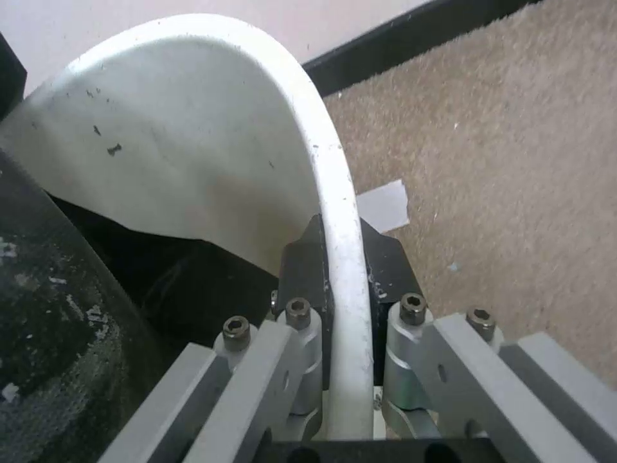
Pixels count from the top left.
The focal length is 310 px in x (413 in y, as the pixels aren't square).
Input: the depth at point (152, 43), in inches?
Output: 6.6
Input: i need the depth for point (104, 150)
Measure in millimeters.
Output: 212
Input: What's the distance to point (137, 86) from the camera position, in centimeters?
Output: 18.7
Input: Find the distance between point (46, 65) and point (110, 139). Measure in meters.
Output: 0.335
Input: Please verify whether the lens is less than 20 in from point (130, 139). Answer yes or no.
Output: Yes.
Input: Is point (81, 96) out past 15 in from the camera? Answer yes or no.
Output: No.
